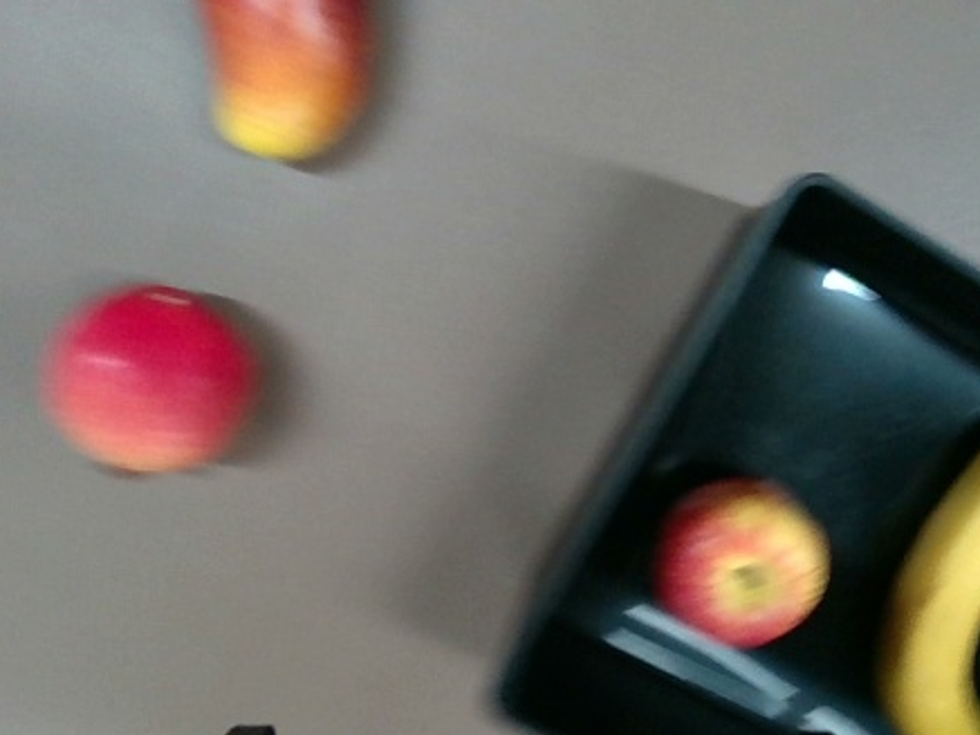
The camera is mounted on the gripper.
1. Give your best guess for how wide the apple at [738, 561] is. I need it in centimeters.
7.3
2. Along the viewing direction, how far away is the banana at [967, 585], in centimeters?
40.1
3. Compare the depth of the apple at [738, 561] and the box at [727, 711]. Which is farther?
box
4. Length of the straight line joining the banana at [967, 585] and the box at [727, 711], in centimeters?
14.3
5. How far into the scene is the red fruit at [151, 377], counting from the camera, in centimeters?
34.3
